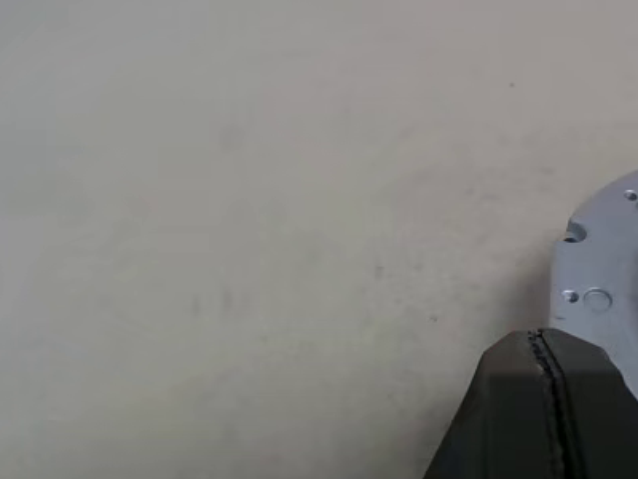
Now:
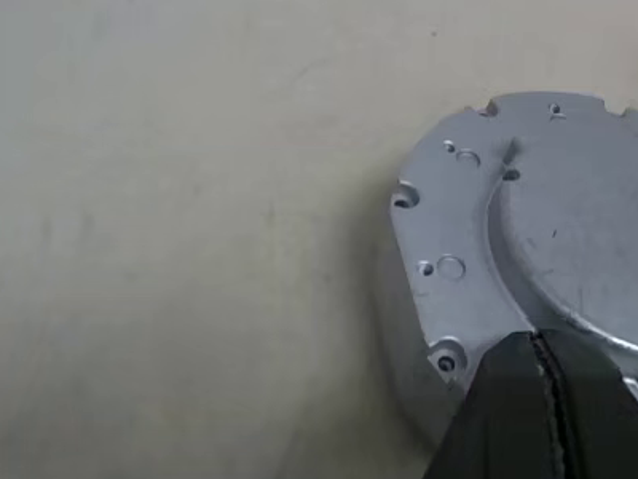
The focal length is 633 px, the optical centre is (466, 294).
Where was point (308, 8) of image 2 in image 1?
[398, 69]
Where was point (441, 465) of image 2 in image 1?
on the gripper
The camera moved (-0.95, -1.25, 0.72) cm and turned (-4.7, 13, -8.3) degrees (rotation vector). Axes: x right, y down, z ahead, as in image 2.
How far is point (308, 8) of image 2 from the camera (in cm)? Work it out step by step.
Same point in image 1: (398, 69)
Lens distortion: small
Without the rotation = (398, 69) rotated by (4.7, -13, 8.3) degrees = (283, -23)
Parallax in y = -23 − 8 = -31 px
Pixels from centre = -23 − 294 = -317 px
Depth = (focal length × move down − pixels from centre × move ahead) ÷ parallax = (633 × (-1.25) − (-317) × 0.72) ÷ (-31) = (-791.25 − (-228.24)) ÷ (-31) = -563.01 ÷ (-31) = 18.2 cm
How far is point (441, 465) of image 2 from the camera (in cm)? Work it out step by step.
Same point in image 1: it moves with the camera, so can't triangulate
Depth by eye ≈ 6.5 cm
